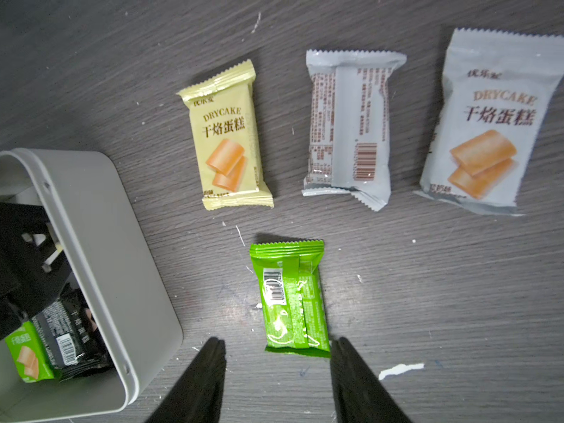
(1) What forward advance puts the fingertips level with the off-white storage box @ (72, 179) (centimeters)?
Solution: 9.6 cm
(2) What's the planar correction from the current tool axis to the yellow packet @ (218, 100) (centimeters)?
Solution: 4.6 cm to the left; 7.9 cm up
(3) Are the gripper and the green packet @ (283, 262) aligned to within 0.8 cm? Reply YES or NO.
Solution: NO
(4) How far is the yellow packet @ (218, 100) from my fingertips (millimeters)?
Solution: 143 mm
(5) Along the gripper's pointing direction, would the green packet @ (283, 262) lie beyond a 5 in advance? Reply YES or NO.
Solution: NO
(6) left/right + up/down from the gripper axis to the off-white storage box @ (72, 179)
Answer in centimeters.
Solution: 15.2 cm to the left; 3.2 cm up
